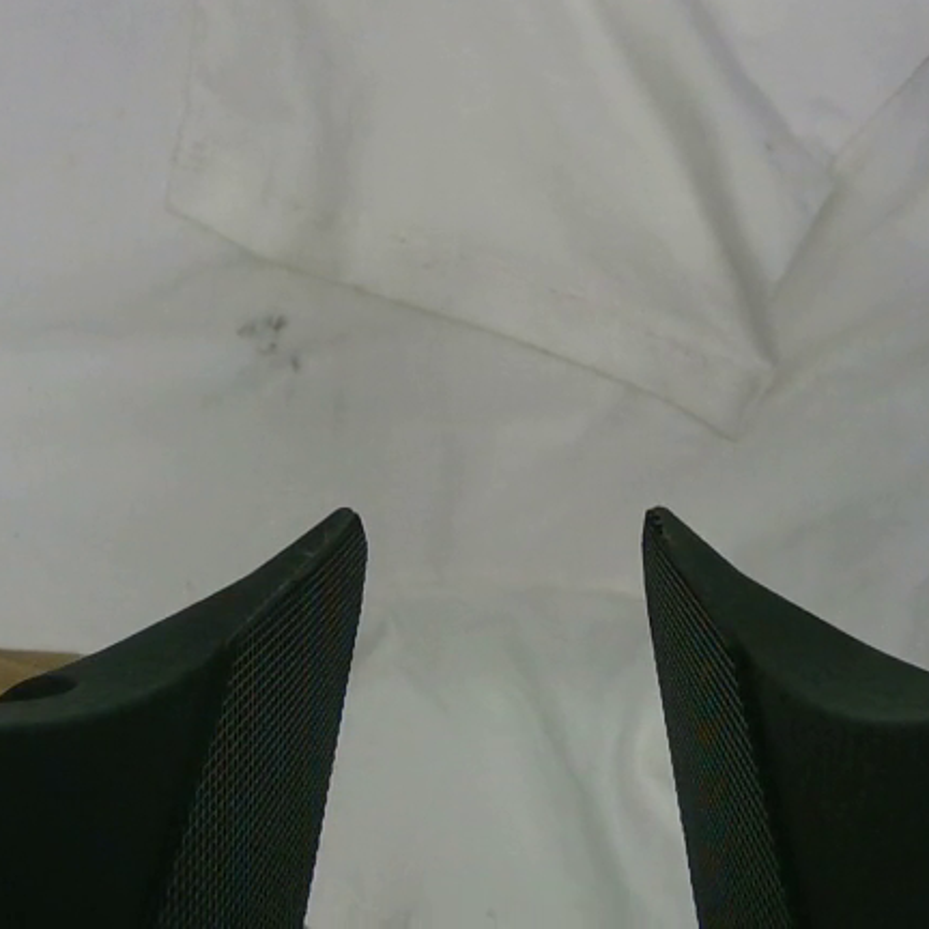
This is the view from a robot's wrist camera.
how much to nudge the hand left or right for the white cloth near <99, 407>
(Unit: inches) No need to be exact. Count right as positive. -5
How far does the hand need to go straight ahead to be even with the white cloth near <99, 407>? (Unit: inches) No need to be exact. 4
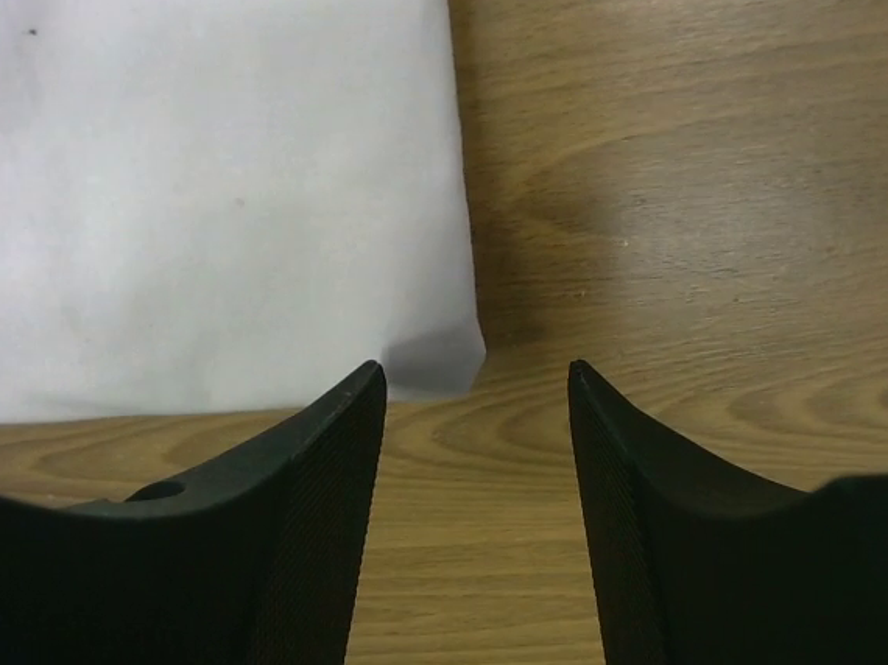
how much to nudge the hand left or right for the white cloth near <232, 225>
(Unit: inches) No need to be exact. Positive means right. -2
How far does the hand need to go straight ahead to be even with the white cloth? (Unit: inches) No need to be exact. 1
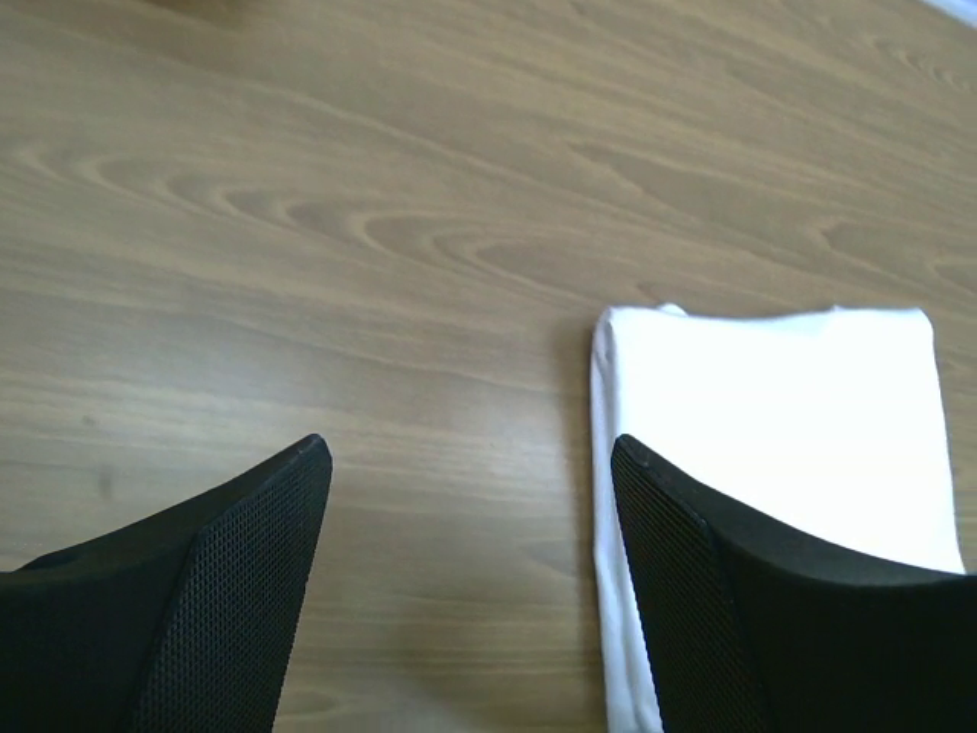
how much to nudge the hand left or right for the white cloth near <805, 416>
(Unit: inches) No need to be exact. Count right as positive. 7
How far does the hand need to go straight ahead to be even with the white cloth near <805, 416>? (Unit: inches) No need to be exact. 4
